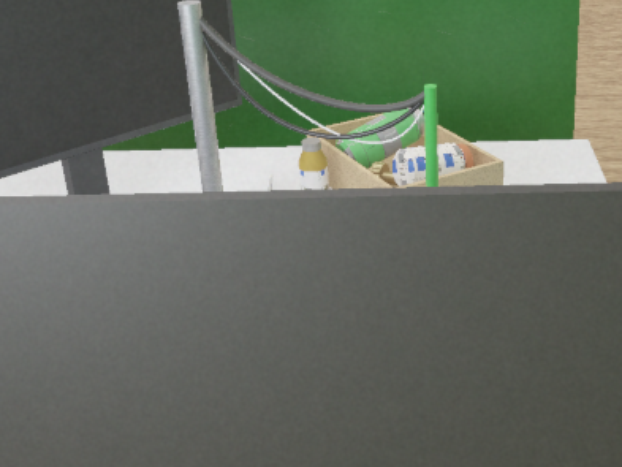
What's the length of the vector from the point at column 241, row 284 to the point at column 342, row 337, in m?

about 0.12 meters

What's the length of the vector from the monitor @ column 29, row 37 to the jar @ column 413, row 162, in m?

about 0.57 meters

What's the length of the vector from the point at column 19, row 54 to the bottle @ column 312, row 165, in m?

about 0.46 meters

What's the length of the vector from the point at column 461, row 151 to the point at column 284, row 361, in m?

about 0.59 meters

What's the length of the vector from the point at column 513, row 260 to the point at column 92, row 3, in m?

about 0.73 meters

